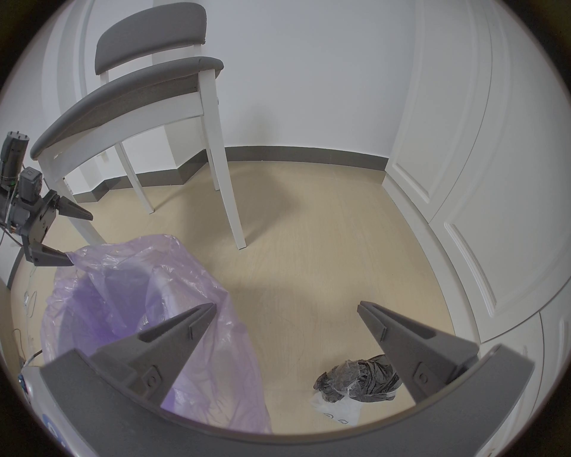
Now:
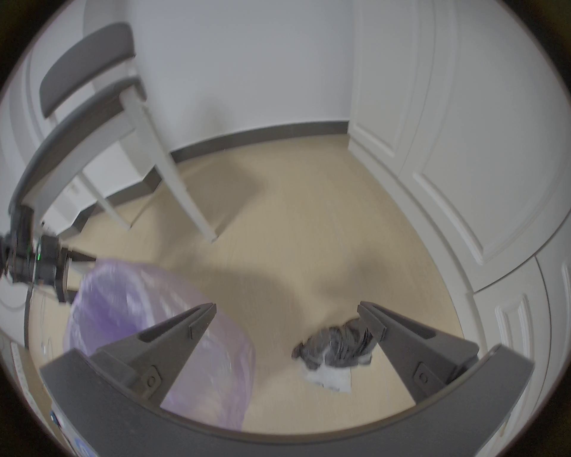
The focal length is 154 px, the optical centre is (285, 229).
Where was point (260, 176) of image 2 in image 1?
[296, 194]
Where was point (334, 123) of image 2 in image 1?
[373, 157]
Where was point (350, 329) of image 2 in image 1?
[379, 365]
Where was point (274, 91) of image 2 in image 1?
[322, 115]
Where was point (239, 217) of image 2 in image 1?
[271, 231]
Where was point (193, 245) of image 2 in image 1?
[218, 247]
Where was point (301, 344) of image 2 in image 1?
[324, 374]
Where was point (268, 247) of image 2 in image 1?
[298, 269]
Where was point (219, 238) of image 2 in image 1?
[248, 247]
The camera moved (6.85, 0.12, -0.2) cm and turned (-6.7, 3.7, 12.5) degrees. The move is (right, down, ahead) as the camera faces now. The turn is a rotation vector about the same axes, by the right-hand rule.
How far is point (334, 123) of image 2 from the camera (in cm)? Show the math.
In image 1: (373, 157)
Lens distortion: too large to triangulate
Depth: about 78.8 cm
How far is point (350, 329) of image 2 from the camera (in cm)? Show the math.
In image 1: (379, 365)
Lens distortion: too large to triangulate
Depth: about 18.4 cm
